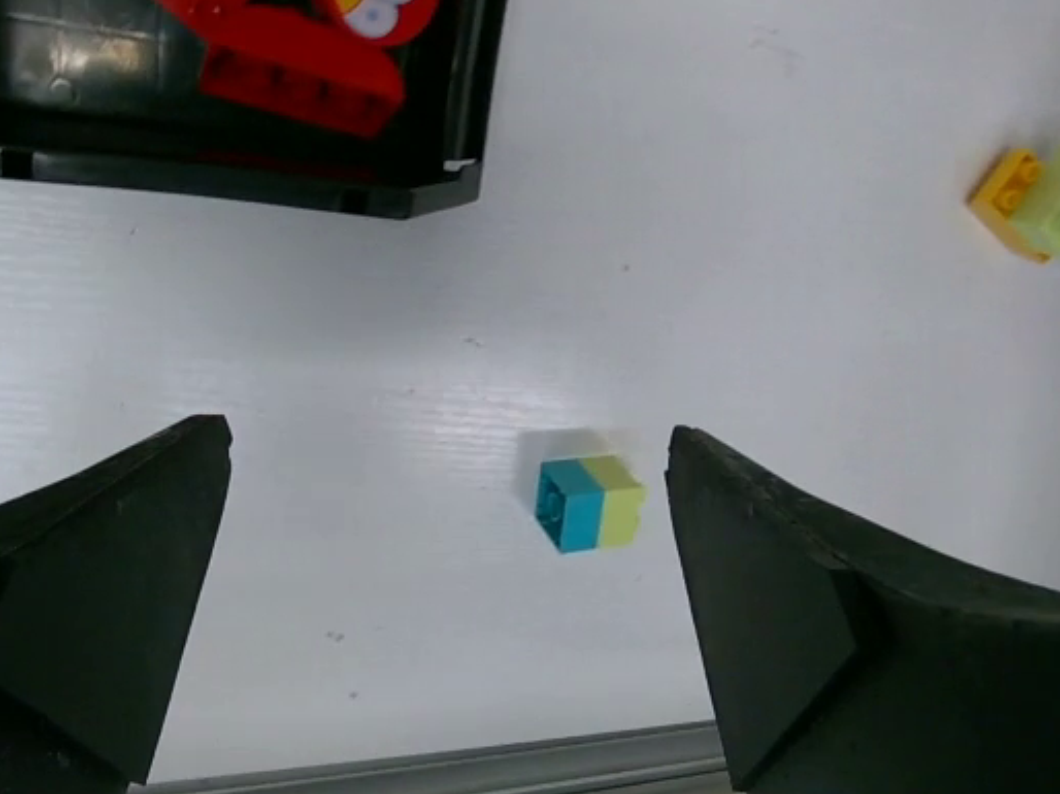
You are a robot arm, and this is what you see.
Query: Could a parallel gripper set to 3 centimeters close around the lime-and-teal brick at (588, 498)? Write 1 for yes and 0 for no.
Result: 0
